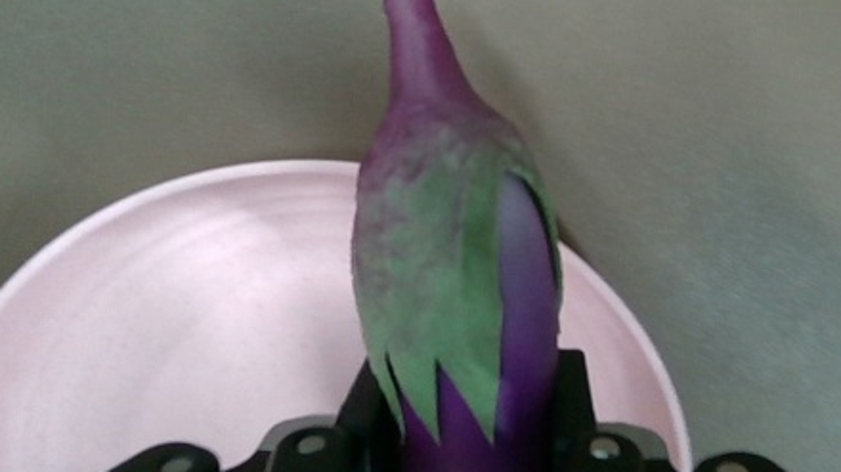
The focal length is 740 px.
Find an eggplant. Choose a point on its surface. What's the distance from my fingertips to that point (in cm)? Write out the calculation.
Where the fingertips would meet: at (475, 418), depth: about 16.4 cm
Eggplant: at (453, 243), depth: about 12.0 cm
Forward = object depth - fingertip depth = 12.0 - 16.4 = -4.4 cm
Right of the fingertips: about -0.1 cm
Down from the fingertips: about -4.5 cm
Straight-line distance = sqrt(forward^2 + right^2 + down^2) = sqrt((-4.4)^2 + (-0.1)^2 + (-4.5)^2) = 6.3 cm
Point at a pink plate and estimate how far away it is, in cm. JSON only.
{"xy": [186, 316], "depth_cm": 20.1}
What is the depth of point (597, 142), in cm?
20.7
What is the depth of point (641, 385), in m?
0.199
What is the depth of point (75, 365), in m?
0.198
